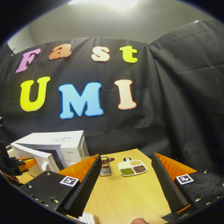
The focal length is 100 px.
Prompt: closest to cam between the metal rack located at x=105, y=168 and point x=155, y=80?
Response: The metal rack located at x=105, y=168 is closer to the camera.

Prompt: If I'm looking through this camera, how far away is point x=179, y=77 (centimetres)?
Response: Depth: 66.9 centimetres.

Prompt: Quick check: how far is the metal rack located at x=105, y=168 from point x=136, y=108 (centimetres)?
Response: 60.2 centimetres or so.

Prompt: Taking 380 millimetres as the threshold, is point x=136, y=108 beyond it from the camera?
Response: Yes

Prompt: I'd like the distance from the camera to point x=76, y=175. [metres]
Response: Maybe 0.081 metres.

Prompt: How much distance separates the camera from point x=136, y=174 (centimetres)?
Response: About 40.5 centimetres.

